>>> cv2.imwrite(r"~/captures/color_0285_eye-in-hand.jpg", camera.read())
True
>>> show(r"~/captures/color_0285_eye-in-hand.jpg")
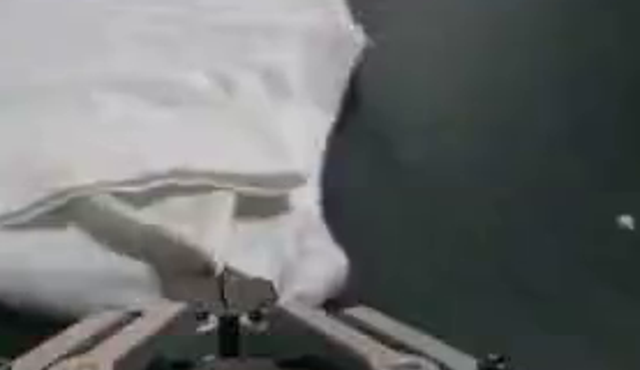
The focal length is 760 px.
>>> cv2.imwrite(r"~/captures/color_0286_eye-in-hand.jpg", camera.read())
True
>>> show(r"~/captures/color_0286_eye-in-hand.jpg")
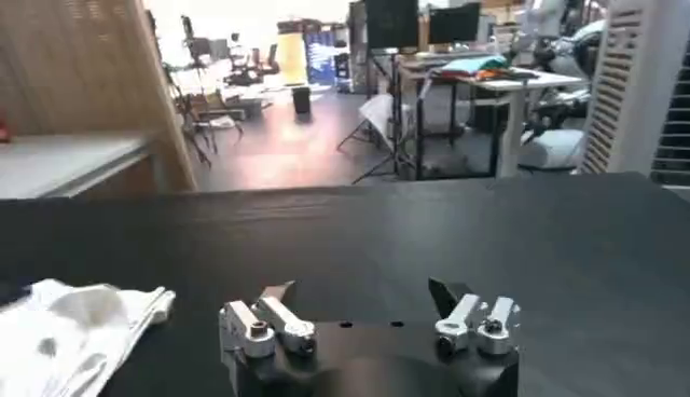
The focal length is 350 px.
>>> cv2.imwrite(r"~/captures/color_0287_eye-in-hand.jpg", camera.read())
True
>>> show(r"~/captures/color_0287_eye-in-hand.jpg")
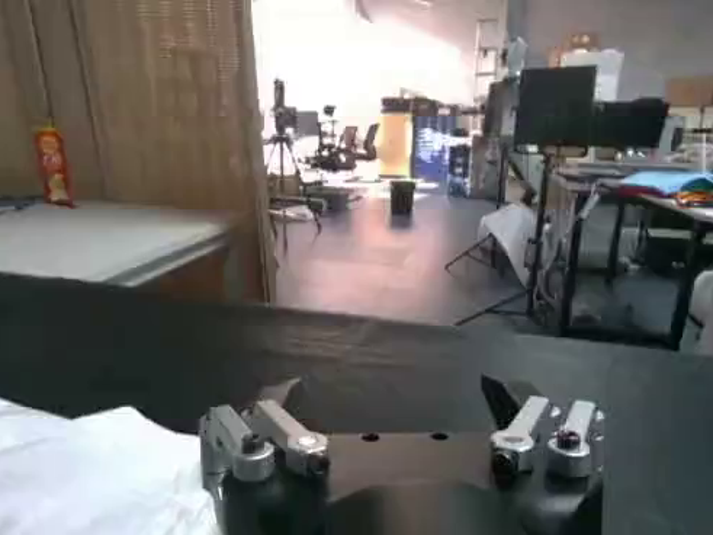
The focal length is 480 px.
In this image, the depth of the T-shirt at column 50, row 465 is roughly 0.35 metres.
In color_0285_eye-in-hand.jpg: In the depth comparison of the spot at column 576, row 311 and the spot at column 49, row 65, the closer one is the spot at column 576, row 311.
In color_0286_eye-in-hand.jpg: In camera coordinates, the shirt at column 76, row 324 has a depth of 0.34 metres.
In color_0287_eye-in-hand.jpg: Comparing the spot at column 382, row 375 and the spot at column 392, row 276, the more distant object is the spot at column 392, row 276.
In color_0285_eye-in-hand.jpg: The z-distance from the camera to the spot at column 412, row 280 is 0.26 metres.
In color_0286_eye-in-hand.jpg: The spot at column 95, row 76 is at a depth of 1.27 metres.
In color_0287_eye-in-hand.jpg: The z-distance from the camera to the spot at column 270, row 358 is 0.51 metres.
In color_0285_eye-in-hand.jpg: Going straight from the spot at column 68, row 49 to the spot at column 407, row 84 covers 0.17 metres.
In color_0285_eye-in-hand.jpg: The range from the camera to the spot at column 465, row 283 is 0.26 metres.
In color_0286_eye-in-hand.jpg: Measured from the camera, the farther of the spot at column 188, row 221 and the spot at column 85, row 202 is the spot at column 85, row 202.
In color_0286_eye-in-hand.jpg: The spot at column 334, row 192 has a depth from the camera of 0.60 metres.
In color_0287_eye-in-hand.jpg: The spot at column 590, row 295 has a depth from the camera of 3.16 metres.
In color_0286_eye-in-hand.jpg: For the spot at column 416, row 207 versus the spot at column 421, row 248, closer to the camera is the spot at column 421, row 248.
